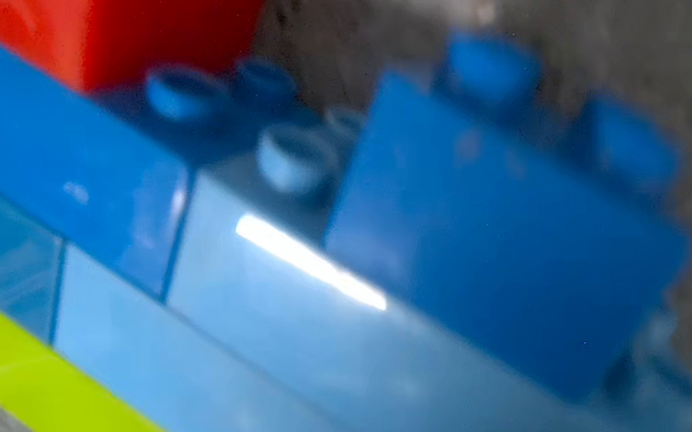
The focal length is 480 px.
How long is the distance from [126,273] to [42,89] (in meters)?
0.02

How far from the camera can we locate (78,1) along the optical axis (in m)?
0.06

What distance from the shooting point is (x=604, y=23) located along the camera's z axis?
0.06 metres

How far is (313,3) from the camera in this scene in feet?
0.26

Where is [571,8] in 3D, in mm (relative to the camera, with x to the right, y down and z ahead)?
(31, -27, 62)

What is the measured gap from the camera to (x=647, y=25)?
59 mm

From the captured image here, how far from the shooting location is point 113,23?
62 mm

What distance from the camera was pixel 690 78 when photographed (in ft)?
0.19

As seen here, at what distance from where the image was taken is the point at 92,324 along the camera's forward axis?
0.07 metres

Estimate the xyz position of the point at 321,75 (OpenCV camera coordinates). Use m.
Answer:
(-0.004, -0.022, 0.082)

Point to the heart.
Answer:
(286, 262)

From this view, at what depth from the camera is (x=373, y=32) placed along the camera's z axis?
0.248ft
